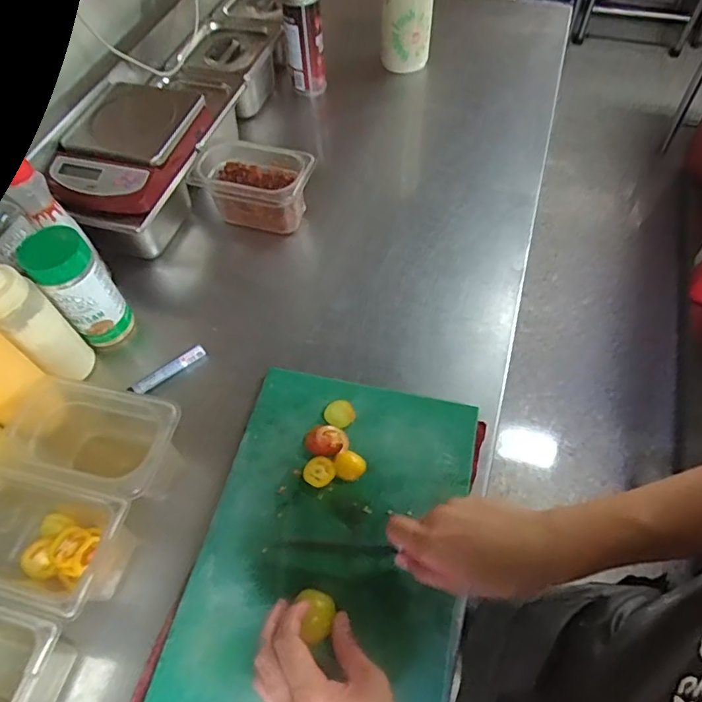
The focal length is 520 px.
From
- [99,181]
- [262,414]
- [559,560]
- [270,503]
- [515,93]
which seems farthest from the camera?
[515,93]

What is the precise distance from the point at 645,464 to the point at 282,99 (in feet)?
4.61

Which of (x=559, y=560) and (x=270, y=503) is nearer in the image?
(x=559, y=560)

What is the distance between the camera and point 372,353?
67.1 centimetres

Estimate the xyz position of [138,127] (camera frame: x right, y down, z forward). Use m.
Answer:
(-0.301, -0.317, 0.732)

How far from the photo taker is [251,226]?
0.80 m

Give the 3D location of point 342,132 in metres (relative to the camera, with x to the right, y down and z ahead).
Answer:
(-0.017, -0.448, 1.061)

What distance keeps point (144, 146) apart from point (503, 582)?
682 mm

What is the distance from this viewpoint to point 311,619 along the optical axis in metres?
0.47

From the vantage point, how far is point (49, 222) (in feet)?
2.09

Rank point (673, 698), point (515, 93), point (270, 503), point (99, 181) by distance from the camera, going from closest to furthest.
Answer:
point (673, 698)
point (270, 503)
point (99, 181)
point (515, 93)

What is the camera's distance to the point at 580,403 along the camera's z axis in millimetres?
1616

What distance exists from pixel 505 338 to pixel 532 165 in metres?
0.35

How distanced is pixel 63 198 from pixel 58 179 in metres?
0.03

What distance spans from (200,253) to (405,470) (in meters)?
0.49

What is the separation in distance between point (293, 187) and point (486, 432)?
1.404ft

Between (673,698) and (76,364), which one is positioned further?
(76,364)

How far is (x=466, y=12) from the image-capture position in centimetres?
112.5

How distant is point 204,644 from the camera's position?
1.585ft

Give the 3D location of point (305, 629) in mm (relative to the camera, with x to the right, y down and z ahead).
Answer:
(-41, 250, 464)

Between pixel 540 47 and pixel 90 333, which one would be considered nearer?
pixel 90 333

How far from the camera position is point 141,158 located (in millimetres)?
689

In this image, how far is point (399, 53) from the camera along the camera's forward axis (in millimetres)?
1006
